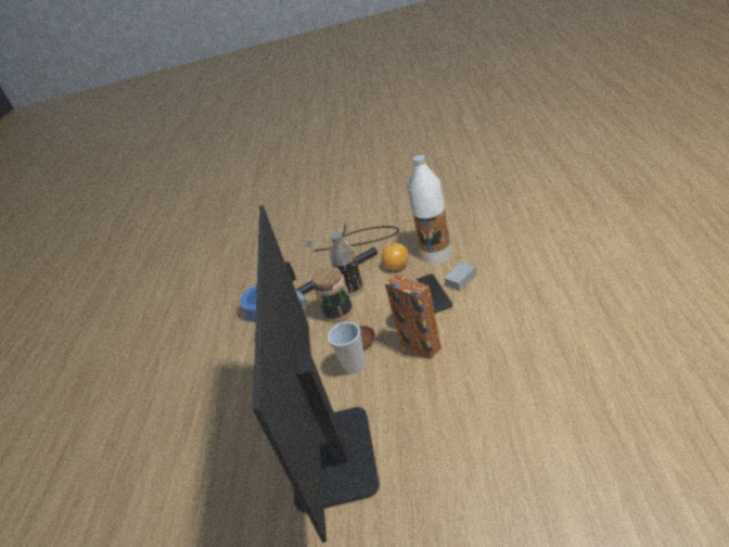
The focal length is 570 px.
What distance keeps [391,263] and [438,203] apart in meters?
0.214

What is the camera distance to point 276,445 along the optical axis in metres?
0.725

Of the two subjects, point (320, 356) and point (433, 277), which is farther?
point (433, 277)

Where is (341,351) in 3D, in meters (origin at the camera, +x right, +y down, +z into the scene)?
(-0.053, 0.176, 1.286)

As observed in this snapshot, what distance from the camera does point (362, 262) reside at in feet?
5.527

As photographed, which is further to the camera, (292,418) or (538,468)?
(538,468)

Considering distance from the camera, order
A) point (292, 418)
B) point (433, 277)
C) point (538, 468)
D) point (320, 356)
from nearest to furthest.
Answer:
1. point (292, 418)
2. point (538, 468)
3. point (320, 356)
4. point (433, 277)

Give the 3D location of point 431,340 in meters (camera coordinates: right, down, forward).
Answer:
(0.152, 0.152, 1.299)

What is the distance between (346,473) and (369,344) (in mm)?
354

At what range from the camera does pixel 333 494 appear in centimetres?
108.8

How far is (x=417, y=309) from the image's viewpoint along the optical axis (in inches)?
48.89

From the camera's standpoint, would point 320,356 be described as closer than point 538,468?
No

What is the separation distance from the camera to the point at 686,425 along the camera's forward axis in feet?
3.467

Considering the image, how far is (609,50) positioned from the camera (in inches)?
100.34

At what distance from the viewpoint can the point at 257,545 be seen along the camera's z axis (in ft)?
3.442

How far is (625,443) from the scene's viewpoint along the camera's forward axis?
105.5 cm

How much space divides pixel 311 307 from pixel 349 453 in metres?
0.513

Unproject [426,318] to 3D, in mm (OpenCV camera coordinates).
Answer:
(138, 100, 1260)

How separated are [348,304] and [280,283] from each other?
1.485ft

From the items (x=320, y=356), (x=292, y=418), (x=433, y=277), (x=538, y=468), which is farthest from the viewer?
(x=433, y=277)

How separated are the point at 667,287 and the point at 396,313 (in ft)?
2.079

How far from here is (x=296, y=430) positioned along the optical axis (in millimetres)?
863

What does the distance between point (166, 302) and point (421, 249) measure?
813 mm
